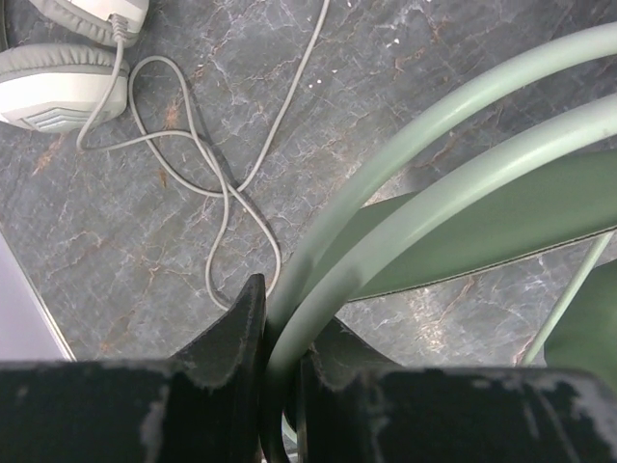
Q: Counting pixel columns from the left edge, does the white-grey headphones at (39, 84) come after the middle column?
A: no
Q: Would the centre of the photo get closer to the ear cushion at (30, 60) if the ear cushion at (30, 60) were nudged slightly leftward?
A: no
